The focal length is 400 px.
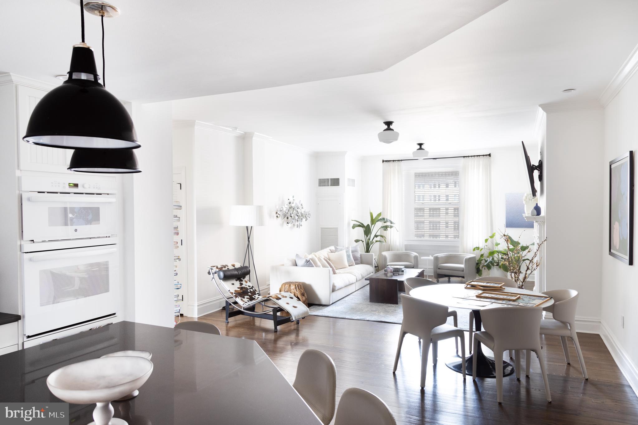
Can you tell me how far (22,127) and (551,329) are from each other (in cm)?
447

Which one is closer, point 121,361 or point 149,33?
point 121,361

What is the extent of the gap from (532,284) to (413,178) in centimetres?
344

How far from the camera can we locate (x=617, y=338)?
4.00 metres

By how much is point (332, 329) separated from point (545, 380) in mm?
2557

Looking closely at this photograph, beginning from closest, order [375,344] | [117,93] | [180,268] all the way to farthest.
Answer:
[117,93] < [375,344] < [180,268]

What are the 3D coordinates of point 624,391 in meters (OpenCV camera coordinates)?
(2.49, 1.46, 3.25)

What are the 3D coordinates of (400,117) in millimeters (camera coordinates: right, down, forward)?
(1126, -1314, 5508)

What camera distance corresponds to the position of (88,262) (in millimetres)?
3174

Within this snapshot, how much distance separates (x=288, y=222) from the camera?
7.83 metres

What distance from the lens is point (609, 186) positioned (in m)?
4.34

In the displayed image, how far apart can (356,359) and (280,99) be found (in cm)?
294

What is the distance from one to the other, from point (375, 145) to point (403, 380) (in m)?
5.50

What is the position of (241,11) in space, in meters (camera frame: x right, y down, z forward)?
(-0.37, -0.95, 1.89)

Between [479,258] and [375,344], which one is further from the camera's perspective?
[479,258]

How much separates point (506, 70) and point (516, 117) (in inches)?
92.1

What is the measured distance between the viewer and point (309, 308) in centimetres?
623

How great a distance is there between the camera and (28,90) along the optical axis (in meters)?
2.84

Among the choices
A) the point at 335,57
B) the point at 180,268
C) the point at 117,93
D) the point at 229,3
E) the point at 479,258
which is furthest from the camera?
the point at 479,258

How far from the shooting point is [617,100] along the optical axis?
13.4ft

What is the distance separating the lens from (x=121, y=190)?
347 cm

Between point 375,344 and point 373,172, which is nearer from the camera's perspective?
point 375,344

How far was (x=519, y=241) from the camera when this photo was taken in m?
8.34
